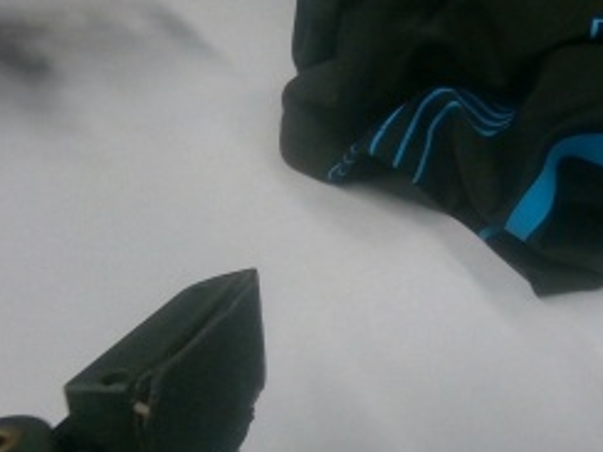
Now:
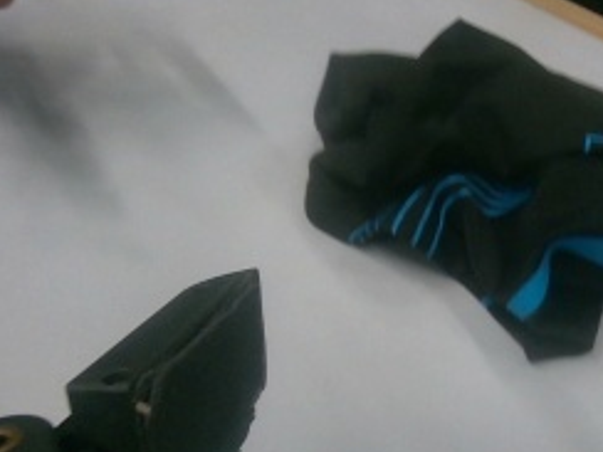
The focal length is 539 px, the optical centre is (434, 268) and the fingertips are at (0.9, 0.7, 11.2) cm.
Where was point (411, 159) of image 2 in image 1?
[390, 67]
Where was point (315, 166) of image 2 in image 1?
[288, 97]
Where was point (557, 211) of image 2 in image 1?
[560, 104]
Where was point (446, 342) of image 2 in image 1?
[437, 277]
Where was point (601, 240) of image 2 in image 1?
out of view
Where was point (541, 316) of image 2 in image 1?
[546, 234]
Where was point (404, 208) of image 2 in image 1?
[384, 126]
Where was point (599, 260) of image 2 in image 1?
out of view
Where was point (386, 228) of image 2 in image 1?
[365, 149]
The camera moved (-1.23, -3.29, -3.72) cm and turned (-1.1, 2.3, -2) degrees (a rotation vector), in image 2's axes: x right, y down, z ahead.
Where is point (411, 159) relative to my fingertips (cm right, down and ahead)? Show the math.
Same point in image 1: (390, 67)
Lens distortion: small
Without the rotation = (390, 67) rotated by (1.1, -2.3, 2) degrees = (375, 53)
Disparity in y = 53 − 159 = -106 px
Pixels from centre = 53 − 268 = -215 px
Depth = (focal length × move down − pixels from centre × move ahead) ÷ disparity = (539 × (-3.29) − (-215) × (-3.72)) ÷ (-106) = (-1773.31 − 799.8) ÷ (-106) = -2573.11 ÷ (-106) = 24.3 cm
Right of the camera = (x − centre x) × depth ÷ focal length = (411 − 434) × 24.3 ÷ 539 = -1.0 cm
Down from the camera = (y − centre y) × depth ÷ focal length = (159 − 268) × 24.3 ÷ 539 = -4.9 cm
From the fingertips = (right, down, depth) − fingertips = (-1.0, -4.9, 24.3) − (0.9, 0.7, 11.2) = (-1.9, -5.6, 13.1) cm
Between the fingers? no
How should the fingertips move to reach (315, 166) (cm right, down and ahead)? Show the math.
Same point in image 1: (288, 97)
Lens distortion: small
Without the rotation = (288, 97) rotated by (1.1, -2.3, 2) degrees = (270, 78)
Disparity in y = 78 − 166 = -88 px
Pixels from centre = 78 − 268 = -190 px
Depth = (focal length × move down − pixels from centre × move ahead) ÷ disparity = (539 × (-3.29) − (-190) × (-3.72)) ÷ (-88) = (-1773.31 − 706.8) ÷ (-88) = -2480.11 ÷ (-88) = 28.2 cm
Right of the camera = (x − centre x) × depth ÷ focal length = (315 − 434) × 28.2 ÷ 539 = -6.2 cm
Down from the camera = (y − centre y) × depth ÷ focal length = (166 − 268) × 28.2 ÷ 539 = -5.3 cm
From the fingertips = (right, down, depth) − fingertips = (-6.2, -5.3, 28.2) − (0.9, 0.7, 11.2) = (-7.1, -6.0, 17.0) cm
Between the fingers? no
